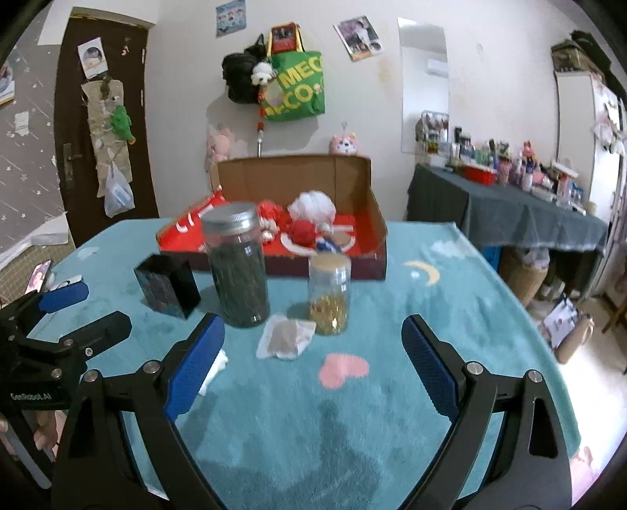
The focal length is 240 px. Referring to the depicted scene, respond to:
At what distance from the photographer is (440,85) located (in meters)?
1.008

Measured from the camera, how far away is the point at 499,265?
109.0 centimetres

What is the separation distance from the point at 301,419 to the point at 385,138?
1384 millimetres

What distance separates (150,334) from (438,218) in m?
1.044

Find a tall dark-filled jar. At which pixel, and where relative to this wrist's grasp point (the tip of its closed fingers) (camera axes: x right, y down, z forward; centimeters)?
(239,266), offset (-6.9, -2.1, 9.0)

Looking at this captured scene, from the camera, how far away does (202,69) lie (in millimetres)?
1113

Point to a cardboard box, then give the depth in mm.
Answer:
(298, 172), 518 mm

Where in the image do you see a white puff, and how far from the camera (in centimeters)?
[313, 204], 45.2 centimeters

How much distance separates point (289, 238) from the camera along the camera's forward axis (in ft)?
1.449

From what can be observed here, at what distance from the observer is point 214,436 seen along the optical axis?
0.137m

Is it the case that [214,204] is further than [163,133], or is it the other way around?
[163,133]

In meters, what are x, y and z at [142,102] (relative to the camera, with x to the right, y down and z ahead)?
(-1.243, -1.086, 1.193)

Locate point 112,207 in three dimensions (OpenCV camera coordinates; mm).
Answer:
(-1187, -255, 1066)

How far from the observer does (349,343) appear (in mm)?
231

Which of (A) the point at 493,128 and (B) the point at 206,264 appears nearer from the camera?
(B) the point at 206,264

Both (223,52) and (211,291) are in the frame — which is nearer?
(211,291)

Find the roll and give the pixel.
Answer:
(215, 368)

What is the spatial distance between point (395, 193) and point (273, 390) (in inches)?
54.40

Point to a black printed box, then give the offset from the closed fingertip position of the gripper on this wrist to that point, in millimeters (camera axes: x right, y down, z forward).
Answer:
(166, 286), offset (-165, 4, 108)

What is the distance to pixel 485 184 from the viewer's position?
2.753 ft

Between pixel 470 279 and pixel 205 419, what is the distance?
1.258 feet

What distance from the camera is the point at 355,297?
0.976 ft

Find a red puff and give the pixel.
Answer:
[299,231]
